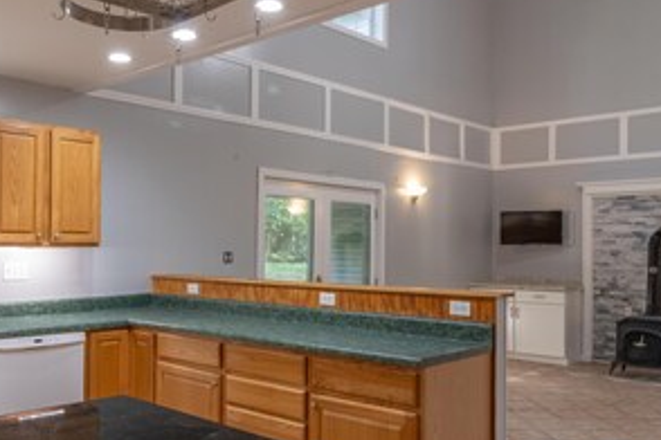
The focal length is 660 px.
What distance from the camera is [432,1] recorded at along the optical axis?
8.26 metres

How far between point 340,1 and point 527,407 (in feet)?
13.4

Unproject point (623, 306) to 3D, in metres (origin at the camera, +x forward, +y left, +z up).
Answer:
(7.85, -3.34, -1.02)

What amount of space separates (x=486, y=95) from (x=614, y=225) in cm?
239

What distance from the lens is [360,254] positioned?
7.03m

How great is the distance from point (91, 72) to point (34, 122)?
576mm

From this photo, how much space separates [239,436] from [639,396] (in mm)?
5515

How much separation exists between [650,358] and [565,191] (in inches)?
91.9

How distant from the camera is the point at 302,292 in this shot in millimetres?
3785

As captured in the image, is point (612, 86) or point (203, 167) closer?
point (203, 167)

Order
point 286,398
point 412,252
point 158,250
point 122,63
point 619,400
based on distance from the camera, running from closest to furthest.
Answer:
point 286,398
point 122,63
point 158,250
point 619,400
point 412,252

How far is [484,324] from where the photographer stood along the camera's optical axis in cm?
307

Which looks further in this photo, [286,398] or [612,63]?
[612,63]

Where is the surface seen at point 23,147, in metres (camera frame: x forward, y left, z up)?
(3.80, 1.84, 0.43)

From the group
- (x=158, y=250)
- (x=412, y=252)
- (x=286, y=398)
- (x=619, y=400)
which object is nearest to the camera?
(x=286, y=398)

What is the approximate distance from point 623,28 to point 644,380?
161 inches

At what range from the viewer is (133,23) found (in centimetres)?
173

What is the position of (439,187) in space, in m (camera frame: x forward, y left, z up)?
(8.13, -1.28, 0.37)

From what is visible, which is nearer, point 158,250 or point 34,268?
point 34,268

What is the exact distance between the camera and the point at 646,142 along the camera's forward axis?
7903 millimetres

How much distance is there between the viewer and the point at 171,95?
5.13 metres

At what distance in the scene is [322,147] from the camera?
21.5ft

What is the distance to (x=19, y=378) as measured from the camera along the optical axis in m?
3.39
